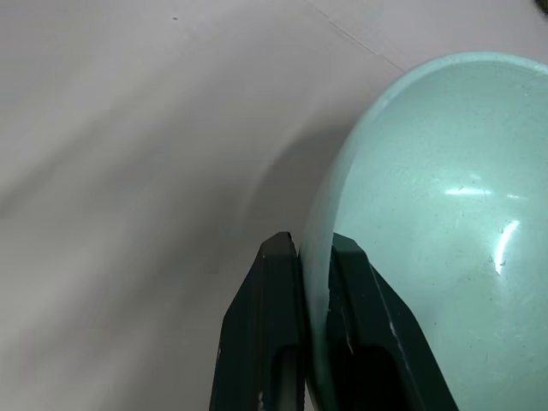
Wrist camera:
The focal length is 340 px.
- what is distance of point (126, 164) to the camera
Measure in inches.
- approx. 5.1 in
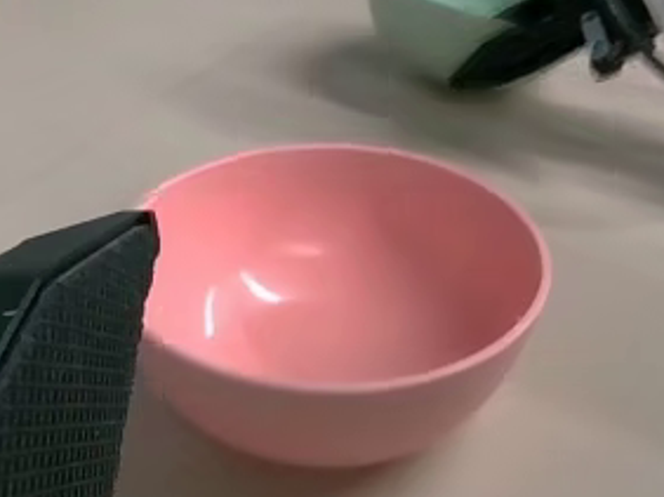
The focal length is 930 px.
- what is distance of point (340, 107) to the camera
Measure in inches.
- approx. 19.3 in
